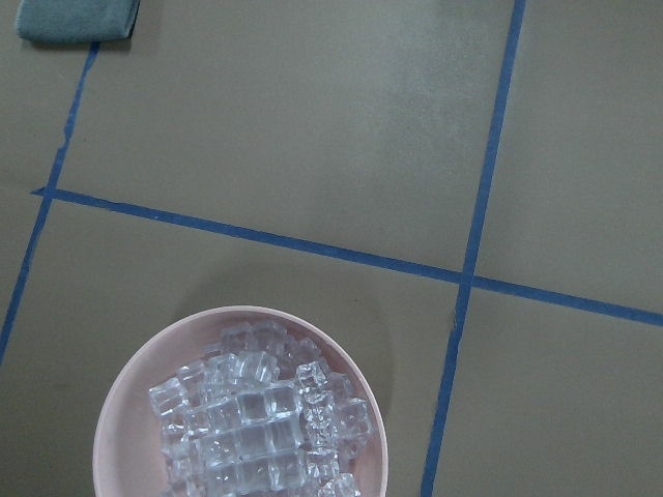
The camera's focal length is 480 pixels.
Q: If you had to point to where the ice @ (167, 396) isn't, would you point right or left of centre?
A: Right
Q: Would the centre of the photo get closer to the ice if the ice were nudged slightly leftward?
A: No
